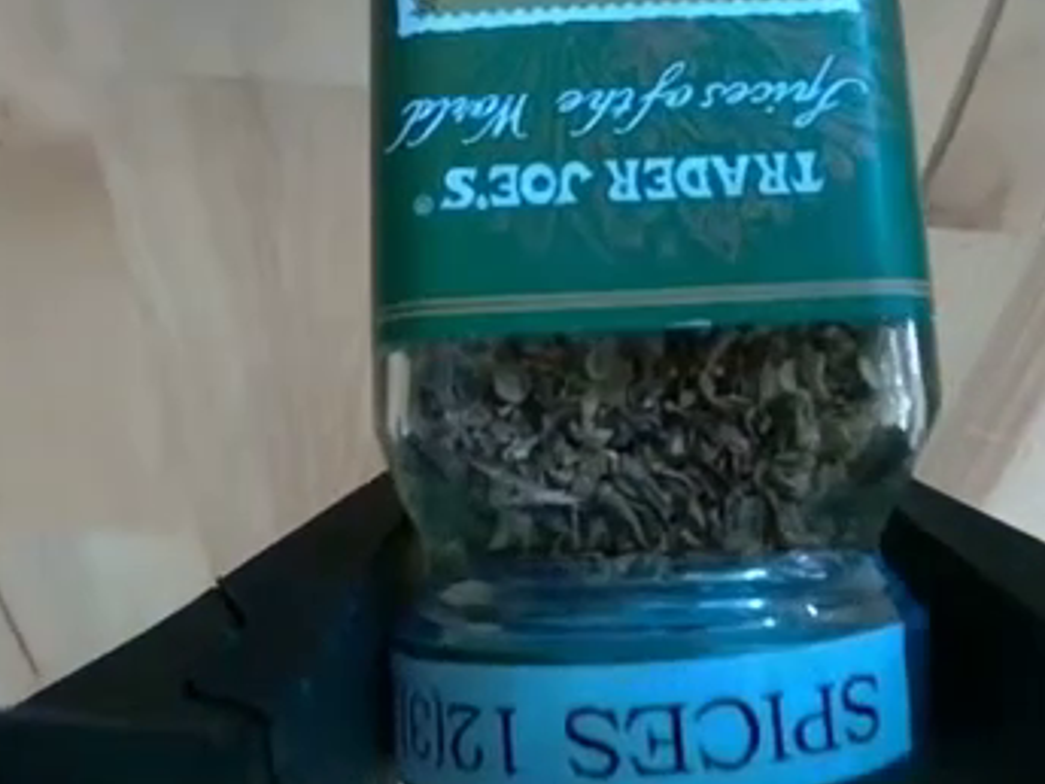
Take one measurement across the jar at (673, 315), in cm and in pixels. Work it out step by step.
Actual size ≈ 4.1 cm
Opposite edges: (379, 320), (929, 311)
Apparent size = √((929 - 379)² + (320 - 311)²) = 550 px
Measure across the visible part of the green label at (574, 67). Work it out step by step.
Actual size ≈ 3.9 cm
Opposite edges: (376, 73), (899, 58)
Apparent size = √((899 - 376)² + (73 - 58)²) = 523 px
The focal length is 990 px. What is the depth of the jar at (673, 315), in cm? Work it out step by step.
Distance from the camera = focal length × actual size / apparent size = 990 × 4.1 / 550 = 7.4 cm
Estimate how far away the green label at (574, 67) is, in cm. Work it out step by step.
Distance from the camera = focal length × actual size / apparent size = 990 × 3.9 / 523 = 7.4 cm
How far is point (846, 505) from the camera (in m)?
0.073
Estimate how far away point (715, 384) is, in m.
0.071
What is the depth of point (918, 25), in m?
0.143
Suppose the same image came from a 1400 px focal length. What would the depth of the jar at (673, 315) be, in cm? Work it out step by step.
Distance from the camera = focal length × actual size / apparent size = 1400 × 4.1 / 550 = 10.4 cm
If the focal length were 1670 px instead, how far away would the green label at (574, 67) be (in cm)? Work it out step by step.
Distance from the camera = focal length × actual size / apparent size = 1670 × 3.9 / 523 = 12.5 cm
